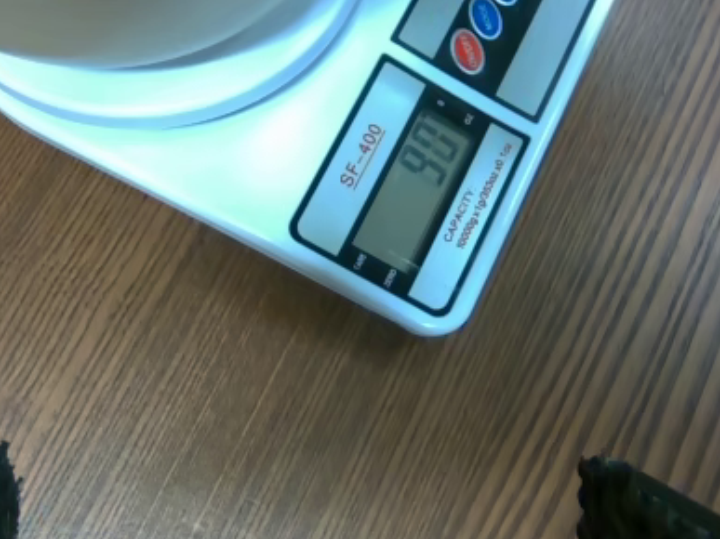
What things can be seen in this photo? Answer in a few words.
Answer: Digital scale, pale rounded object, wooden surface, dark gripper tips
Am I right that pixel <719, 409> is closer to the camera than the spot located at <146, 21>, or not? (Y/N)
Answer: N
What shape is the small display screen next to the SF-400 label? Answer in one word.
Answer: Rectangular
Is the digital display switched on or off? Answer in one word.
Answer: On
